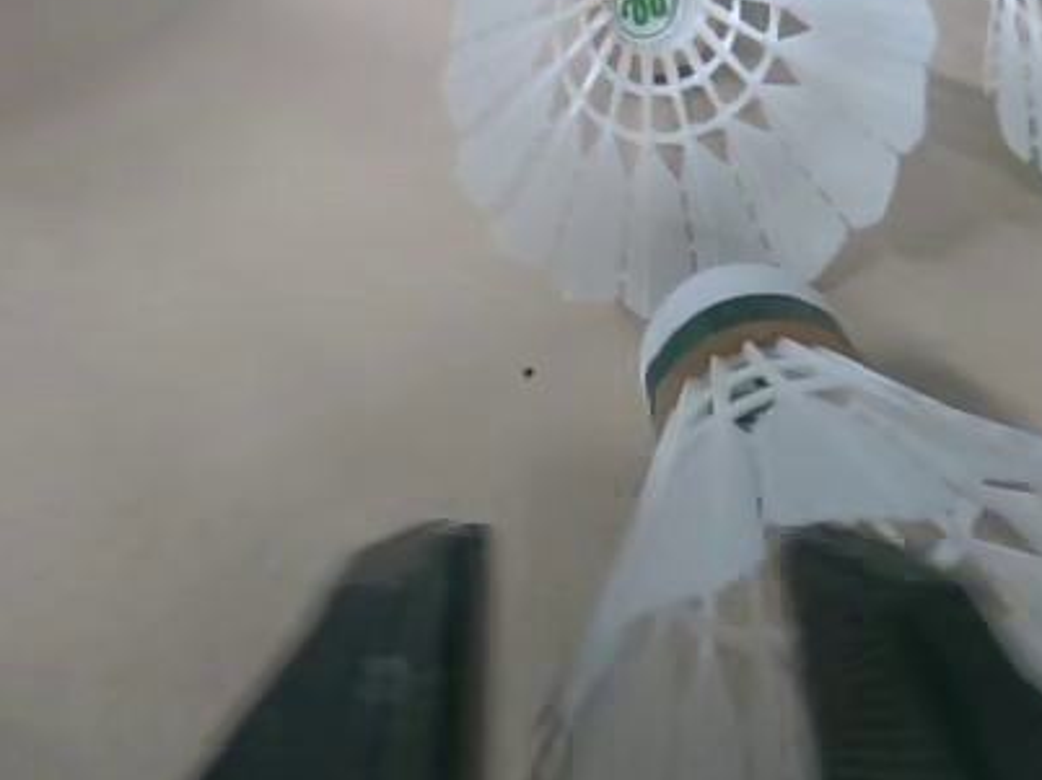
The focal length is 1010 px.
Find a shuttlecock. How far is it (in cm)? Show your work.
Position in the image: (690, 73)
Opposite edges: (448, 107), (934, 29)
Size in the image = √((934 - 448)² + (107 - 29)²) = 492 px
Physical size ≈ 6.9 cm
Distance = focal length · physical size / size in the image = 1010 · 6.9 / 492 = 14.2 cm
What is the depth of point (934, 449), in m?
0.110
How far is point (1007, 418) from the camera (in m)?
0.125
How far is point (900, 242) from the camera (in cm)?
14.7
